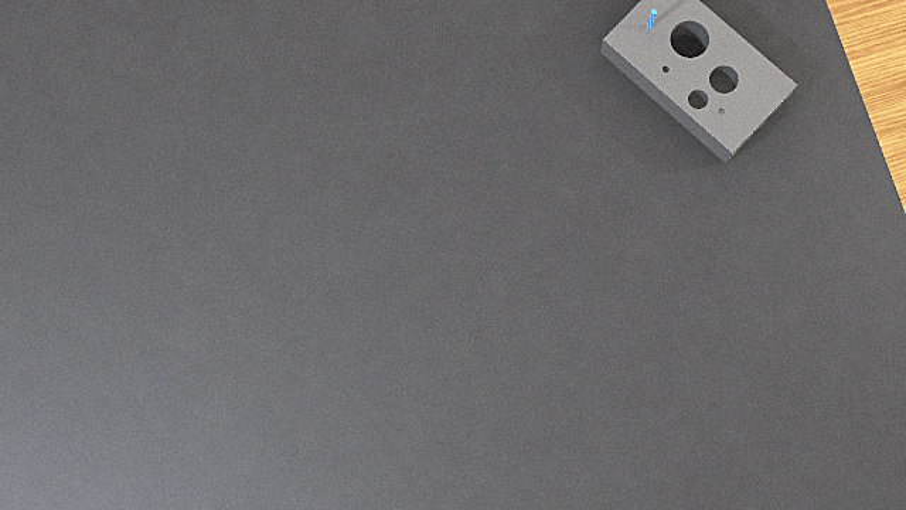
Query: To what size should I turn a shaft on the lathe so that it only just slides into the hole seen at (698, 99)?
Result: around 0.019 meters
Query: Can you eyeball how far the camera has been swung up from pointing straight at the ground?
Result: around 10 deg
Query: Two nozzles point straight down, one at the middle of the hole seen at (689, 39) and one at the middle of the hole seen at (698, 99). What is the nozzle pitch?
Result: around 0.061 meters
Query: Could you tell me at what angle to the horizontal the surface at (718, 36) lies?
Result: around 0 deg
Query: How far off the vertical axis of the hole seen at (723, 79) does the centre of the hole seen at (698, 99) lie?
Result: around 0.032 meters
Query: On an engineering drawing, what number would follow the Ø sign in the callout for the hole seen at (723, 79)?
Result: around 0.028 meters
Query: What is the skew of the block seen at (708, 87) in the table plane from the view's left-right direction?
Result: around 44 deg
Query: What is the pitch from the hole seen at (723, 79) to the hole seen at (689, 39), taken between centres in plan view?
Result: around 0.052 meters
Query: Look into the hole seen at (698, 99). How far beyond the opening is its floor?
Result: around 0.020 meters
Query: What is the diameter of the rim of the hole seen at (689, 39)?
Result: around 0.038 meters
